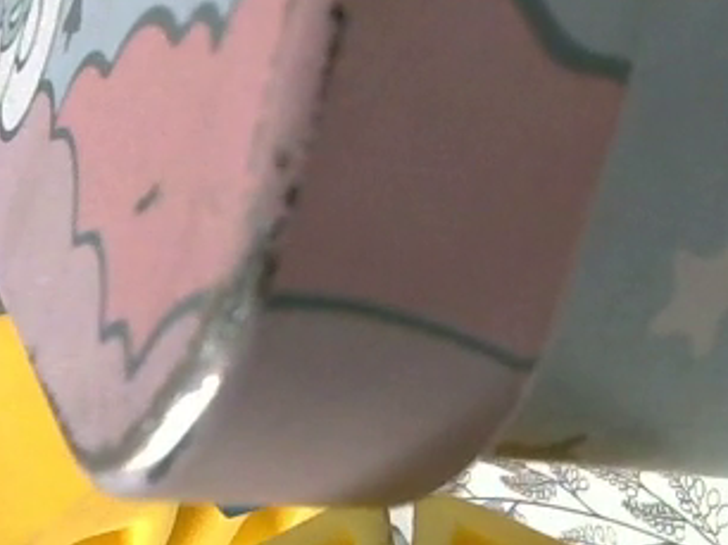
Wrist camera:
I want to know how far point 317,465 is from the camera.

4.8 cm

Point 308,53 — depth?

3.9 cm

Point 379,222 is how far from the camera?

4.1 cm

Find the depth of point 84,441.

5.2 cm

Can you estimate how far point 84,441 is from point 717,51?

4.0 cm

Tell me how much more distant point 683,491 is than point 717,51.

10.9 cm

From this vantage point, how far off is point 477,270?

4.4 cm

